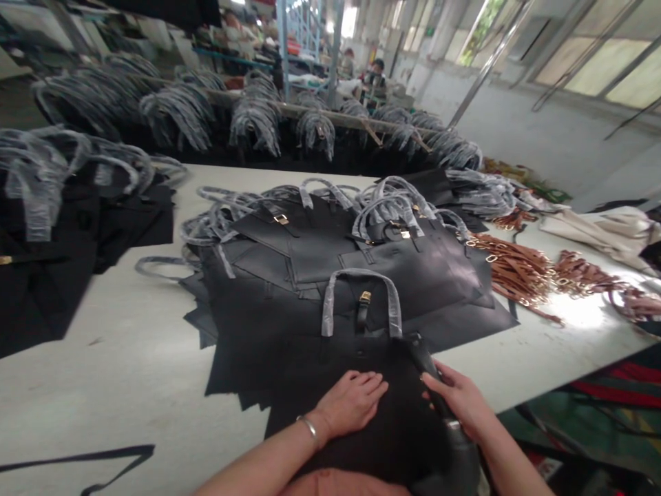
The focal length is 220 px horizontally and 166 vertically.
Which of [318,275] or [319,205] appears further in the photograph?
[319,205]

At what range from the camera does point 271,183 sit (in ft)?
4.03

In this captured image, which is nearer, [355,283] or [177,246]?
[355,283]

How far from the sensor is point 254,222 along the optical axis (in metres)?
0.62

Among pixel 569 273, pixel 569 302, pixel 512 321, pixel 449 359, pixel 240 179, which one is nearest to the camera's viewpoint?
pixel 449 359

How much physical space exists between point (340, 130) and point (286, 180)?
25.93 inches

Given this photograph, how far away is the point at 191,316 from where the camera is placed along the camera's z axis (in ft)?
1.74

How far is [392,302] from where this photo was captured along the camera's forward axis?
1.778 ft

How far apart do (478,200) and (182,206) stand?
1144 millimetres

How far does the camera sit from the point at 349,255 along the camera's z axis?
61.7 cm

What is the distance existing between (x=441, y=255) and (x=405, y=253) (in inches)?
5.32

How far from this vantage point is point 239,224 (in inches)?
24.14

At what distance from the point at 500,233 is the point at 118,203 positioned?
1.38m

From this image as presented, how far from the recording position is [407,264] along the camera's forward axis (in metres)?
0.60

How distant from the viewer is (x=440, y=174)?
904mm

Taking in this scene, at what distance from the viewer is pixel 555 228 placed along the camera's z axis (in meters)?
0.98

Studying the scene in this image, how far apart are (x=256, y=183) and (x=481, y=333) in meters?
1.23

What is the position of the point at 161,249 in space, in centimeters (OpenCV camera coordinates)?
(-44.2, 0.7, 65.5)

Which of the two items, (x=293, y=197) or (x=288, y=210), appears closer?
(x=288, y=210)

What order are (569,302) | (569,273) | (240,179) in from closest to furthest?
(569,302)
(569,273)
(240,179)

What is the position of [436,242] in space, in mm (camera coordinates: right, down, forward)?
(341, -23, 653)

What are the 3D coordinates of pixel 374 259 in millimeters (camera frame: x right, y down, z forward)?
(127, 44, 606)

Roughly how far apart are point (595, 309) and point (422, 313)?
704mm
